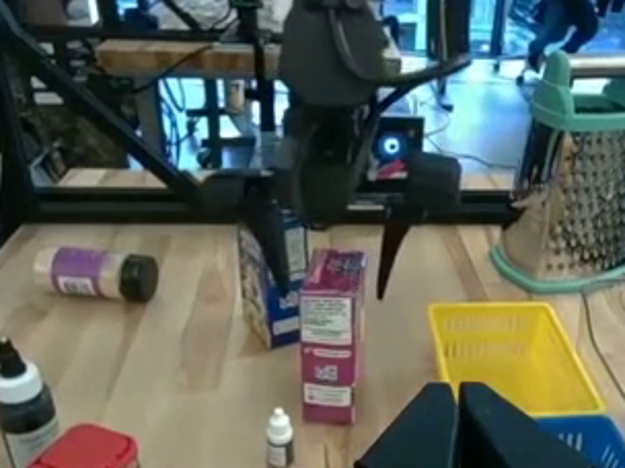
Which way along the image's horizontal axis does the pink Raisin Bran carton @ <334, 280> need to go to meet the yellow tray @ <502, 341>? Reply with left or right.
right

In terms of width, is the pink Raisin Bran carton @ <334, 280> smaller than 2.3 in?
yes

